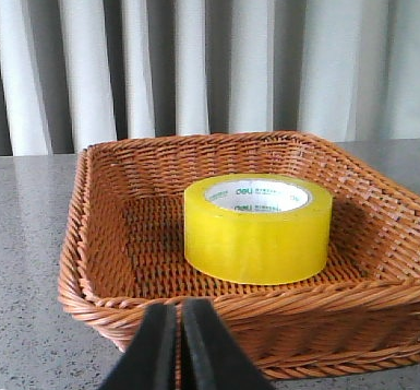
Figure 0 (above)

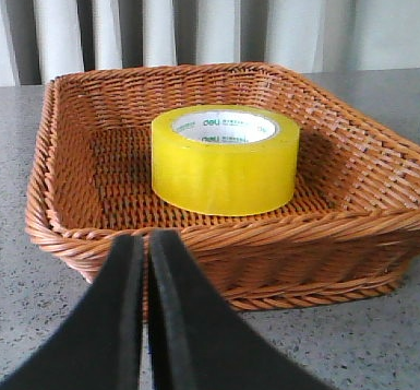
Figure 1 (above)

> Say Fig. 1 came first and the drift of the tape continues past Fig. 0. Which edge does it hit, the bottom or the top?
the bottom
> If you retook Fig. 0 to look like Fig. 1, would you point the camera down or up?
down
